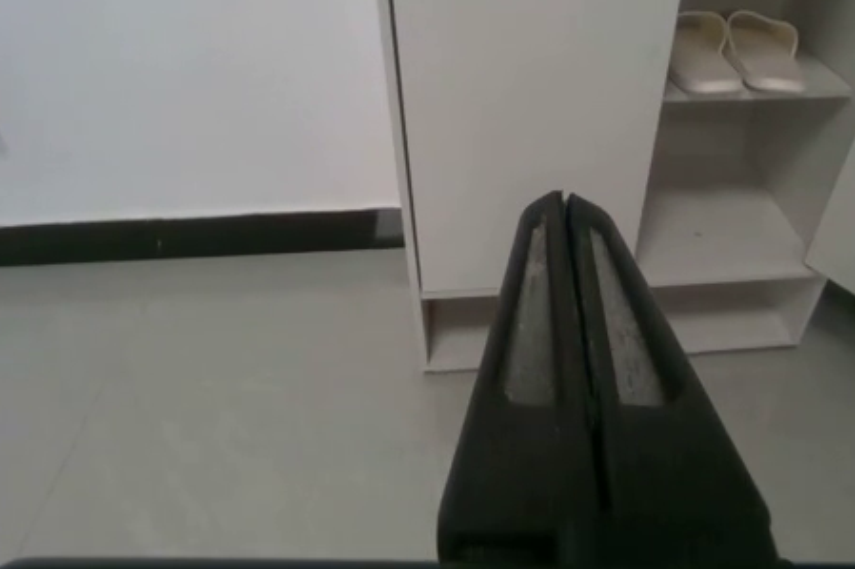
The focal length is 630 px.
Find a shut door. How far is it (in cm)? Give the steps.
Pixel: (536, 63)
Edge pixels: (402, 95), (661, 95)
Size in the image = 661 - 402 = 259 px
Actual size: about 22.0 cm
Distance from the camera = focal length * actual size / size in the image = 630 * 22.0 / 259 = 53.5 cm
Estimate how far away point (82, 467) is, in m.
0.657
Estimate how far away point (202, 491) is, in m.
0.638
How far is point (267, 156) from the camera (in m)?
0.817
